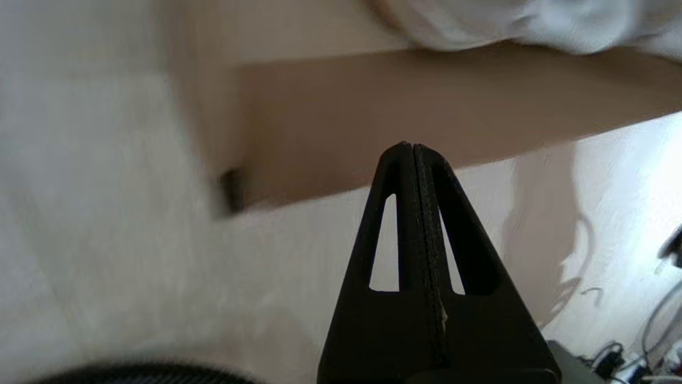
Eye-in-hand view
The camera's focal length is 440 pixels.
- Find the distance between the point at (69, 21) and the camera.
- About 21.3 cm from the camera.
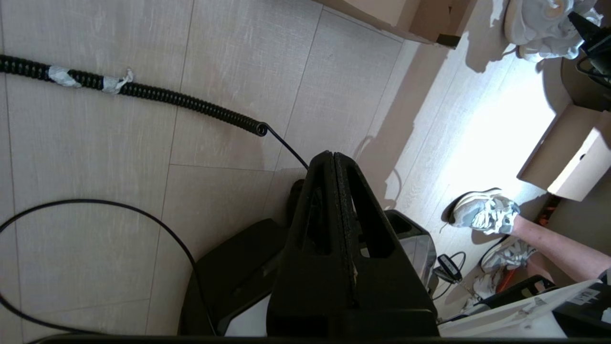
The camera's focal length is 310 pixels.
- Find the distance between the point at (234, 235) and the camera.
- About 68.4 cm from the camera.
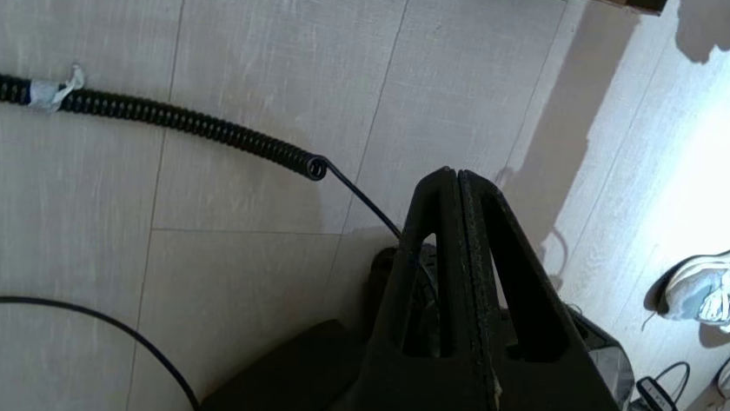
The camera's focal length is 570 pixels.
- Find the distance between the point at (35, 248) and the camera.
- About 53.0 cm from the camera.
